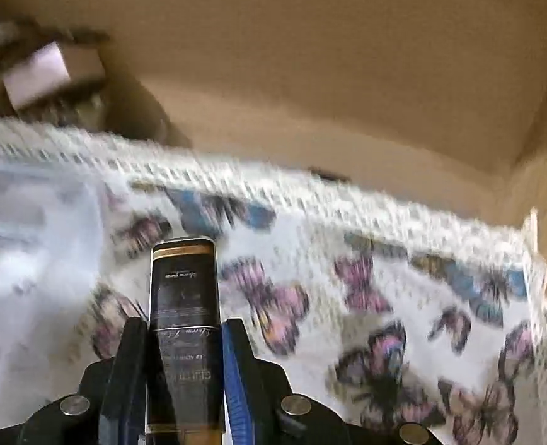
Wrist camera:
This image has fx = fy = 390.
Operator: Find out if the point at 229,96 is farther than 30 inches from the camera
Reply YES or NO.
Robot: NO
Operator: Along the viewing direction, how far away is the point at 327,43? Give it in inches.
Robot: approx. 12.4 inches
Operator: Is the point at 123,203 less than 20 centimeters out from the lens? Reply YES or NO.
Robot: NO
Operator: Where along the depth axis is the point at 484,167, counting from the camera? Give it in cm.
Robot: approx. 36.0 centimeters
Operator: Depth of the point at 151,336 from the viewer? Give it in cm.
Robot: approx. 11.2 centimeters
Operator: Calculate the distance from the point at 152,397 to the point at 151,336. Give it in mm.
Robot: approx. 20 millimeters
